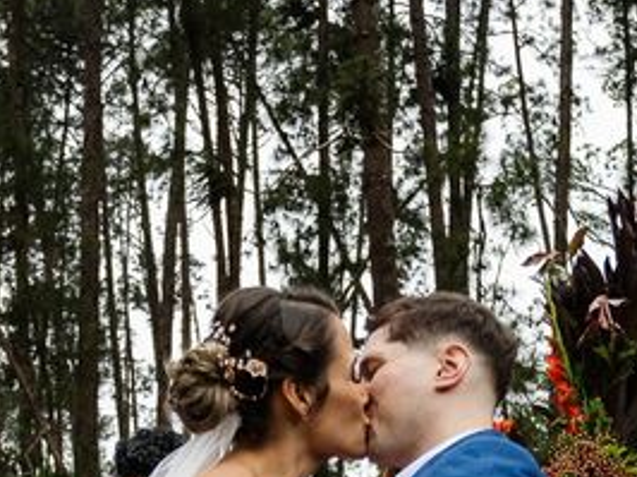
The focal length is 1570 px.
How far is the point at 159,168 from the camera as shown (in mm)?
15670

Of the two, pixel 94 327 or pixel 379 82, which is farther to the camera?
pixel 94 327

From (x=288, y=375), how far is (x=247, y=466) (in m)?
0.17

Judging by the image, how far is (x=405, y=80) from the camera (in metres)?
16.8

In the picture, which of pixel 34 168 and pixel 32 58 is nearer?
pixel 34 168

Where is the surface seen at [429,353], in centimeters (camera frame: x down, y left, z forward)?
(17, -17, 238)

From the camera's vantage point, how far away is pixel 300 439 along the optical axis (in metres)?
2.64

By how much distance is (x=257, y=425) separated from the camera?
260 centimetres

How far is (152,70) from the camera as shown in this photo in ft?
76.6

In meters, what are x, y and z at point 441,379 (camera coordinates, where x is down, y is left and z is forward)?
(0.21, -0.18, 2.35)

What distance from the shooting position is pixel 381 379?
94.1 inches

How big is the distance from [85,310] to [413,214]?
7246 mm

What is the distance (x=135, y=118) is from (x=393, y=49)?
5.95 m

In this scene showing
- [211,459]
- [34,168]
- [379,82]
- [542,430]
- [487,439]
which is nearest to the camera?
[487,439]

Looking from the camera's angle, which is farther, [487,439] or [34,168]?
[34,168]

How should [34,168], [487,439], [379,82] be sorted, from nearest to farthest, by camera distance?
1. [487,439]
2. [379,82]
3. [34,168]

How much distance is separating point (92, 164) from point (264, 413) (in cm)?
1176

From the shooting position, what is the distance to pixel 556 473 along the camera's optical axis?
15.5ft

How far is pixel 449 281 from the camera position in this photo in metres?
13.5

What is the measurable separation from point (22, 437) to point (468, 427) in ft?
53.2

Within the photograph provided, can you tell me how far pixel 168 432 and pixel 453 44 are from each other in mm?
14025

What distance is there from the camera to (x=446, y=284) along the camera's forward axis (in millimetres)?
13538

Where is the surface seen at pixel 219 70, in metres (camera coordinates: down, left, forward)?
(-1.52, 0.90, 14.12)
